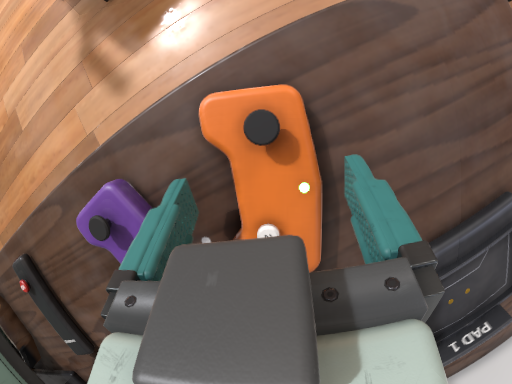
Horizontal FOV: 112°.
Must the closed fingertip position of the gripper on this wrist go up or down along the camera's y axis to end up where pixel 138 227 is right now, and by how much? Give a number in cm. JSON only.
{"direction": "down", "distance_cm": 3.0}

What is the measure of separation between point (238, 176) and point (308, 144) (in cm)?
4.7

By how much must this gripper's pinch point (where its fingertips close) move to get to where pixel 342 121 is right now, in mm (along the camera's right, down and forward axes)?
(53, -45, 11)

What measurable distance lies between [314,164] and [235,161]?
0.049 meters

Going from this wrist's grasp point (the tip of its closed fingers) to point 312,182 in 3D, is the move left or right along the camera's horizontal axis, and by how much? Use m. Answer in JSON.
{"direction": "right", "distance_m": 0.028}

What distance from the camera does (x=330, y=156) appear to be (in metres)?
0.176

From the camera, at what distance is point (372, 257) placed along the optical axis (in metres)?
0.105

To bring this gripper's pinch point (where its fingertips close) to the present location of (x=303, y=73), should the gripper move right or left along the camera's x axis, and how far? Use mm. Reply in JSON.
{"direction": "right", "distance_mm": 26}

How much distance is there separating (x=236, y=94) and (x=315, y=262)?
12.2cm

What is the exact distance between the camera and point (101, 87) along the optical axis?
0.792 m

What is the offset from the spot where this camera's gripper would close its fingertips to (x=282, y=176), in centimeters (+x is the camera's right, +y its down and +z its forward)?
(1.0, -0.6, 0.1)

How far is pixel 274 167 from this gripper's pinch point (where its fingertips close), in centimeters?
1.2

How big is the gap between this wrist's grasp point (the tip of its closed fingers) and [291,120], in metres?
0.042

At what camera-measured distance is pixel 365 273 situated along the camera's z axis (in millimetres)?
67

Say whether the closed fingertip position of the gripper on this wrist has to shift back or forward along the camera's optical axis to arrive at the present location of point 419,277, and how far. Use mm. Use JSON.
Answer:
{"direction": "back", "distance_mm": 87}

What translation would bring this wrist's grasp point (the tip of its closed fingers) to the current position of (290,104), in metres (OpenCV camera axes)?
(0.014, -0.048, -0.010)

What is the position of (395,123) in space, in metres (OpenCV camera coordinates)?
(0.100, -0.049, 0.165)

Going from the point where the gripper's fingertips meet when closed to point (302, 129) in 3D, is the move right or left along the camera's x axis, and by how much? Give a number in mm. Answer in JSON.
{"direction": "right", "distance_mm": 21}

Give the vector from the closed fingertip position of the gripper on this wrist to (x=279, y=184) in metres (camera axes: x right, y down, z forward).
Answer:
(0.008, -0.001, 0.003)

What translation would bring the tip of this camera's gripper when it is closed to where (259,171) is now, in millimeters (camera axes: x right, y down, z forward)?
(-4, -9, 2)
